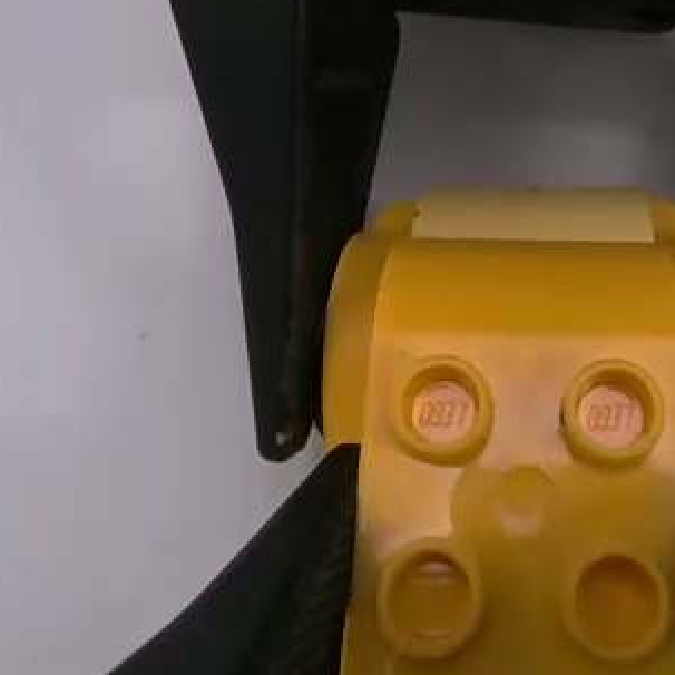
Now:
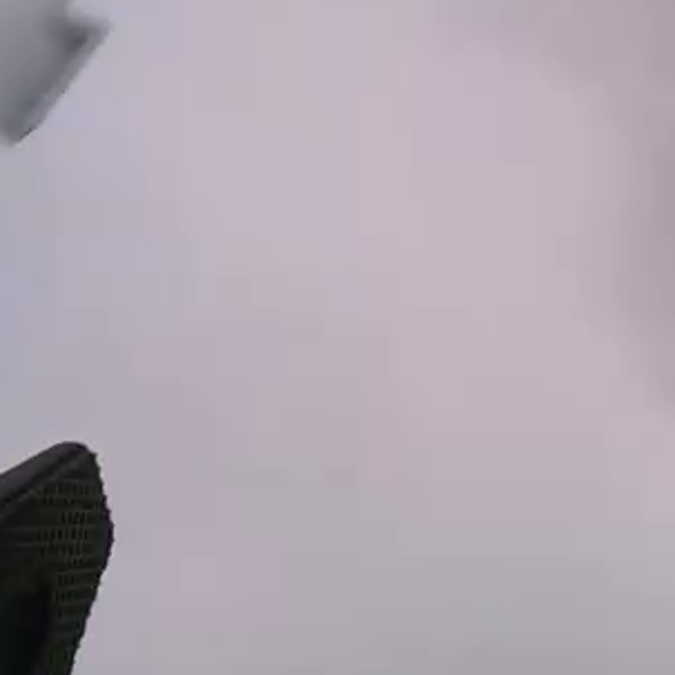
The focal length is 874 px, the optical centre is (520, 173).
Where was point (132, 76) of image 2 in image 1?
out of view
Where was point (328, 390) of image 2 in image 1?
out of view
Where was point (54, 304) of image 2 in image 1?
out of view
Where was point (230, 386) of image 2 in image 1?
out of view
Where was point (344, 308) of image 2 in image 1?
out of view
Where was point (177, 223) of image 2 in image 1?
out of view
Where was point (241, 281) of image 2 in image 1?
out of view
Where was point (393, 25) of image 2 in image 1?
out of view
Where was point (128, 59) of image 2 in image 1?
out of view
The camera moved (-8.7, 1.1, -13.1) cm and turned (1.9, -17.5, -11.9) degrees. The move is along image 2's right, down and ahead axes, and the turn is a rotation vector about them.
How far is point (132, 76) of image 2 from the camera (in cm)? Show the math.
Match in image 1: out of view, so can't triangulate
Depth ~ 37.0 cm
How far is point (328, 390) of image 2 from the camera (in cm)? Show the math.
Match in image 1: out of view, so can't triangulate
Depth ~ 28.5 cm
